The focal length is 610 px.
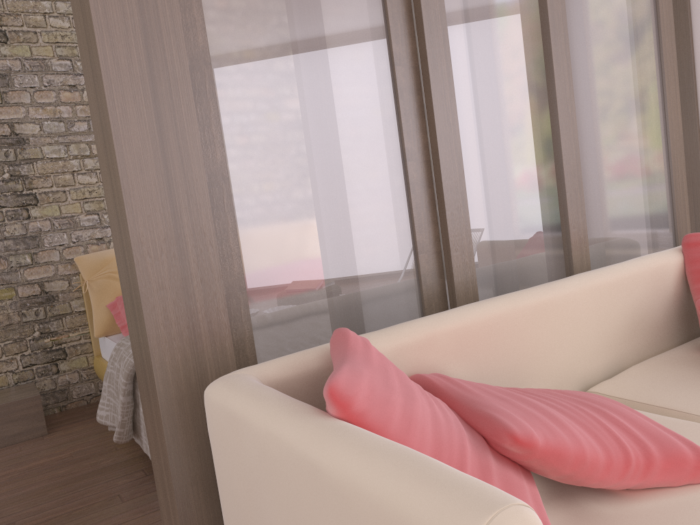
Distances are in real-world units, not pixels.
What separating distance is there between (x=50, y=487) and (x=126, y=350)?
0.68m

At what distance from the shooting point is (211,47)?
1597mm

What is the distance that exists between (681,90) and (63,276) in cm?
398

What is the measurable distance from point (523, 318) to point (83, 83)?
3420 millimetres

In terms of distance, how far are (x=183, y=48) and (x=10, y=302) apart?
2.97 meters

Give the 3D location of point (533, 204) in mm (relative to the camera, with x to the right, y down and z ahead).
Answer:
(666, -212, 2201)

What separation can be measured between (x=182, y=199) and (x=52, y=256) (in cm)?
286

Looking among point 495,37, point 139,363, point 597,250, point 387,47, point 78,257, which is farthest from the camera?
point 78,257

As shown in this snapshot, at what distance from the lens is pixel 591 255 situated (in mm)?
2304

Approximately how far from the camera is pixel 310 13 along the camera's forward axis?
175 cm

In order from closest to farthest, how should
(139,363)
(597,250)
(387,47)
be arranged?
(139,363)
(387,47)
(597,250)

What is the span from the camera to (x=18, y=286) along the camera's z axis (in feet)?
12.4

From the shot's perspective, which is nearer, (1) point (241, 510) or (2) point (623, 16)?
(1) point (241, 510)

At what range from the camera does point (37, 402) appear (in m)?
3.45

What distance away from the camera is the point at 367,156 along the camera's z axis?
6.12ft

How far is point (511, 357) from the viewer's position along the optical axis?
171cm

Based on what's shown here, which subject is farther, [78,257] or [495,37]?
[78,257]

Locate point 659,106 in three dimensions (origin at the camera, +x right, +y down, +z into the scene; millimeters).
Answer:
(1291, -652, 2530)

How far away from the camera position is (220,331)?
4.90ft

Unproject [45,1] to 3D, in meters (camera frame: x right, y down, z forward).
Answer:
(-1.92, -1.65, 3.83)

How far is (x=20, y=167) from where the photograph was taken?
3.77m

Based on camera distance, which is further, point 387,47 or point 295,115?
point 387,47

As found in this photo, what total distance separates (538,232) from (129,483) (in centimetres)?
202
